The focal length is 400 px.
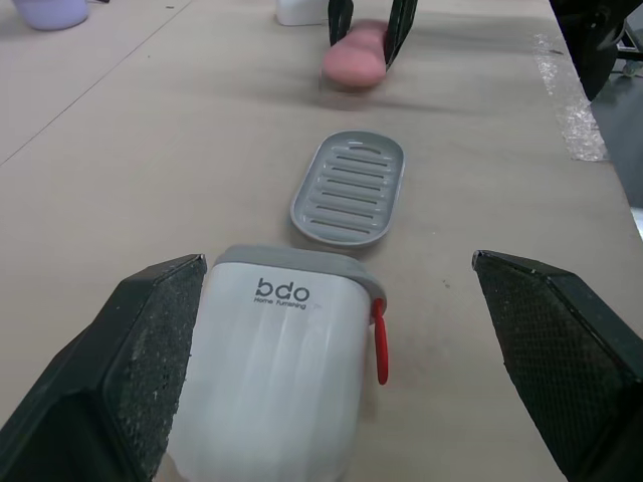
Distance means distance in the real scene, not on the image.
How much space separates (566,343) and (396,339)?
104 mm

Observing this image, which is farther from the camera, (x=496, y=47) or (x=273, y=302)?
(x=496, y=47)

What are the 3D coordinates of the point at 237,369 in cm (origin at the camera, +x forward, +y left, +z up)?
(12.1, 2.6, -3.9)

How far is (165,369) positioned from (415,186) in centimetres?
19.1

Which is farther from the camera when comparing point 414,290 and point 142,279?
point 414,290

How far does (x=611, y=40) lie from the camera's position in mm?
923

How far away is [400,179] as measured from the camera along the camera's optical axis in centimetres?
23.2

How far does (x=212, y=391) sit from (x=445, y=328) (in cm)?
10.2

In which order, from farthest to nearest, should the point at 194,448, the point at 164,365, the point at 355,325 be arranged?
the point at 355,325 > the point at 194,448 > the point at 164,365

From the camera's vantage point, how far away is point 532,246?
202mm

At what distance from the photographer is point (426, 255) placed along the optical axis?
0.653 feet

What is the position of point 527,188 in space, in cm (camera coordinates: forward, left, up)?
(23.3, -12.2, 3.1)

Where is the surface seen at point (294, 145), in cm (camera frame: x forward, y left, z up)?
(26.6, 1.9, 6.4)

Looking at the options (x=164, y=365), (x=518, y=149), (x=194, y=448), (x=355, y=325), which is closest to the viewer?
(x=164, y=365)

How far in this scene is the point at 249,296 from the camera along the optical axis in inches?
5.43

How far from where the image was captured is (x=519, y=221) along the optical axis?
0.702 ft

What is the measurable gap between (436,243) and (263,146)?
0.13 meters

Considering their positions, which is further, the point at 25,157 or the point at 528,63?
the point at 528,63

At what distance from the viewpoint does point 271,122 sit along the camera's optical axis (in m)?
0.29

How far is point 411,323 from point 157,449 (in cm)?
12.4

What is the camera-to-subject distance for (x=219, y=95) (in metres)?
0.32

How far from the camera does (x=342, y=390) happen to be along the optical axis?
121 mm

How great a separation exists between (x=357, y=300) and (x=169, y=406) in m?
0.08
